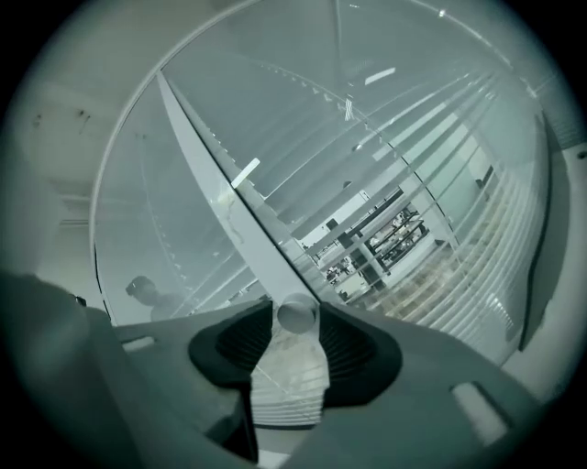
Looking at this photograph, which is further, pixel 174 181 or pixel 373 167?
pixel 174 181

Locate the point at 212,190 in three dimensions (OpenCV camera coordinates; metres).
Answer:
(-0.089, -0.048, 0.135)

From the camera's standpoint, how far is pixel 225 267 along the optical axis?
163 millimetres

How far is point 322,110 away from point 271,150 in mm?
80

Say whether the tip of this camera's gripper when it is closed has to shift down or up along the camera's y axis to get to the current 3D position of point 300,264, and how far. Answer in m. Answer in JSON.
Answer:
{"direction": "up", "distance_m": 0.024}

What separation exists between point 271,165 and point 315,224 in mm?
85

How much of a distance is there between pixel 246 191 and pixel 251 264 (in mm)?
76

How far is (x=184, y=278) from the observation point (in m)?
0.186

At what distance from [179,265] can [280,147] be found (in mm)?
237

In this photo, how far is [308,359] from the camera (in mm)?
132

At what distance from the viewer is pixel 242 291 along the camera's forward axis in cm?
15.7

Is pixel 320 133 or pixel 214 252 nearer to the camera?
pixel 320 133

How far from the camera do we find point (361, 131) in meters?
0.123

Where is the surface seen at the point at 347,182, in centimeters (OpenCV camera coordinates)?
(5.4, -5.2, 13.0)

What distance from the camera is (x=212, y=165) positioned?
0.137 metres

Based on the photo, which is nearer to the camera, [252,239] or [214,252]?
[252,239]

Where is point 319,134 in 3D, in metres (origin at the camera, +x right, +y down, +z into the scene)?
(0.029, -0.111, 0.134)

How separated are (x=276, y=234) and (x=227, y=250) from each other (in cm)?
7.2

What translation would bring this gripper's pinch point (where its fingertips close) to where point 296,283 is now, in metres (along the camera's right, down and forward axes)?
(0.009, -0.010, 0.010)

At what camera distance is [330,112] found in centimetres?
12.9

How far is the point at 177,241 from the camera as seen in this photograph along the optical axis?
0.615ft

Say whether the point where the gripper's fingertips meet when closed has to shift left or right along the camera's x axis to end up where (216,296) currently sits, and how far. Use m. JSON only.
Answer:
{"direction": "left", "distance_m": 0.101}

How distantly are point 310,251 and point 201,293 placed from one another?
17.9 cm

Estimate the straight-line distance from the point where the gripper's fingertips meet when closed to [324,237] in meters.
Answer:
0.069

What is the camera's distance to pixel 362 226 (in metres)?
0.129
